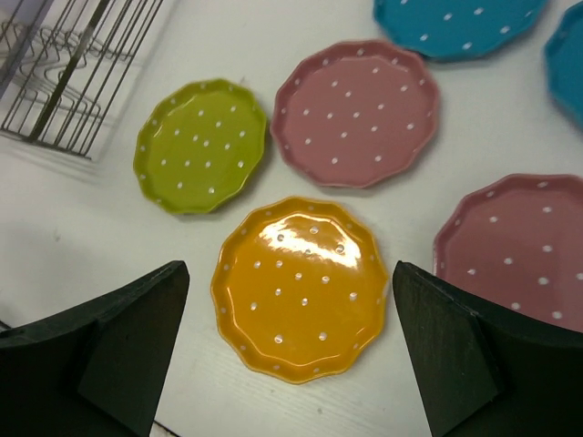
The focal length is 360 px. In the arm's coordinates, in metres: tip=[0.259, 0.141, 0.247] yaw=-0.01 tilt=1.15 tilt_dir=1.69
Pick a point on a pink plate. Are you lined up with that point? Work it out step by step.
Pink plate: at (508, 246)
Going straight down, the gripper lands at: (357, 299)
Gap right in the picture ≈ 0.147 m
Gap up in the picture ≈ 0.046 m
Picture right, in the arm's axes = (cos(yaw), sin(yaw)) = (cos(-0.01), sin(-0.01)) = (1.000, -0.010)
Picture up, in the arm's axes = (-sin(yaw), cos(yaw)) = (0.010, 1.000)
Move = gap right · picture right + gap up · picture up = 0.147 · (1.000, -0.010) + 0.046 · (0.010, 1.000) = (0.147, 0.045) m
Target = tip + move = (0.259, 0.141) + (0.147, 0.045) = (0.406, 0.186) m
Distance to move = √(0.147² + 0.045²) = 0.154 m
Lined up (within 0.02 m)? 0.154 ≥ 0.02, so no
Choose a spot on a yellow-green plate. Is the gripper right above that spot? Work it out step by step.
Yellow-green plate: at (201, 140)
Going straight down, the gripper lands at: (357, 299)
Gap right in the picture ≈ -0.196 m
Gap up in the picture ≈ 0.211 m
Picture right, in the arm's axes = (cos(yaw), sin(yaw)) = (cos(-0.01), sin(-0.01)) = (1.000, -0.010)
Picture up, in the arm's axes = (-sin(yaw), cos(yaw)) = (0.010, 1.000)
Move = gap right · picture right + gap up · picture up = -0.196 · (1.000, -0.010) + 0.211 · (0.010, 1.000) = (-0.194, 0.213) m
Target = tip + move = (0.259, 0.141) + (-0.194, 0.213) = (0.065, 0.354) m
Distance to move = √((-0.194)² + 0.213²) = 0.288 m
Lined up (within 0.02 m)? 0.288 ≥ 0.02, so no
